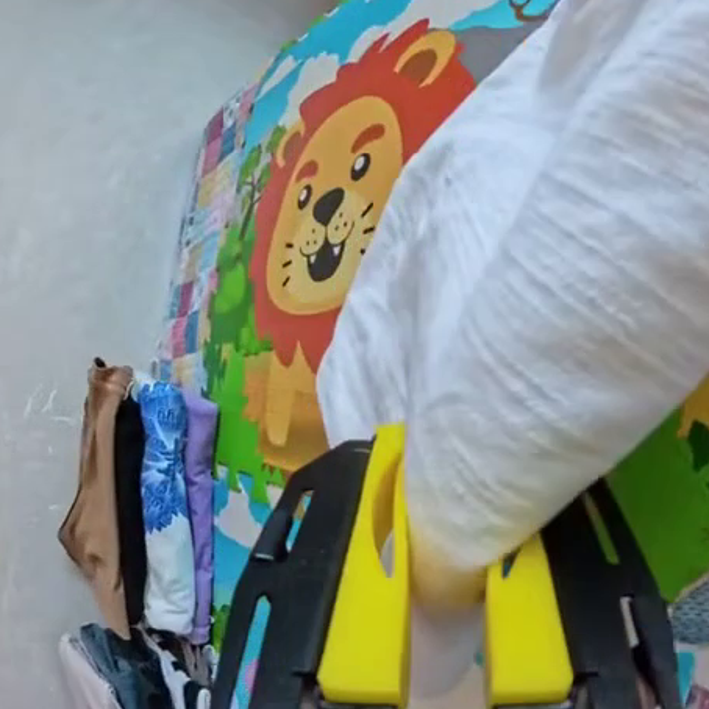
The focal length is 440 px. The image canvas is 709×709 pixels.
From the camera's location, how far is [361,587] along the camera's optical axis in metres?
0.07

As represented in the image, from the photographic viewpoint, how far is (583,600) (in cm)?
6.1

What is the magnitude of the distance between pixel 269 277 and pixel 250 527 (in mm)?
361

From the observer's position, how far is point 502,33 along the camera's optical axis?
37.0cm

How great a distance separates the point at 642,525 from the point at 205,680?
0.73m

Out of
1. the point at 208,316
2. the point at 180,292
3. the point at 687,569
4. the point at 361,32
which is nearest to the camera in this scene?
the point at 687,569

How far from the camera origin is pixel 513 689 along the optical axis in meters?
0.05

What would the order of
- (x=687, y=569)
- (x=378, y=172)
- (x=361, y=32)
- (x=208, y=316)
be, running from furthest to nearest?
(x=208, y=316) → (x=361, y=32) → (x=378, y=172) → (x=687, y=569)

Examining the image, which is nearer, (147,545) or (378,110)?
(378,110)

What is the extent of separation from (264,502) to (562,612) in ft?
1.87

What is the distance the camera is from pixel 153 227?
1.09m

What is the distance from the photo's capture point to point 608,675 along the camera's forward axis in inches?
1.87

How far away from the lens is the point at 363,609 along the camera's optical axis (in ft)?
0.22

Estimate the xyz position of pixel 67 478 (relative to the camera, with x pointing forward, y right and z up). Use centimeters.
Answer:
(90.8, -68.3, -25.7)

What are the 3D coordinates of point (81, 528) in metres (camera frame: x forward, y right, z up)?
(0.802, -0.590, -0.333)

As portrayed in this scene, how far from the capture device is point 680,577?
189 mm

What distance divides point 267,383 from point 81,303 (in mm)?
660

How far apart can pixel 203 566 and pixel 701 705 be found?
2.416 ft

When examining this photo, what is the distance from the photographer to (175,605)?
0.65 m

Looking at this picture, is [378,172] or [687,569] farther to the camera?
[378,172]

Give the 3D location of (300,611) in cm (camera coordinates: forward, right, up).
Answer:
(6.8, -1.1, -4.4)

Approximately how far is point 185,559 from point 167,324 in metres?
0.58

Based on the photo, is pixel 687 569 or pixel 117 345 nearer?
pixel 687 569
